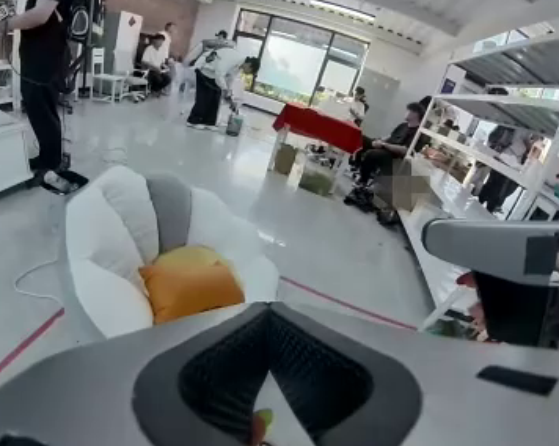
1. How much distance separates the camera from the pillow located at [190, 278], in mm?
around 697 mm
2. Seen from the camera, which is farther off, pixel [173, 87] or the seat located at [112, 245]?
pixel [173, 87]
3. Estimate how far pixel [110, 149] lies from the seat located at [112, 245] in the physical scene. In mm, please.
around 1862 mm
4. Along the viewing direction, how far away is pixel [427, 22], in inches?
around 103.8 in
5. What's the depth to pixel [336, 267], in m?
around 1.578 m
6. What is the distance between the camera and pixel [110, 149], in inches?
around 73.2 in
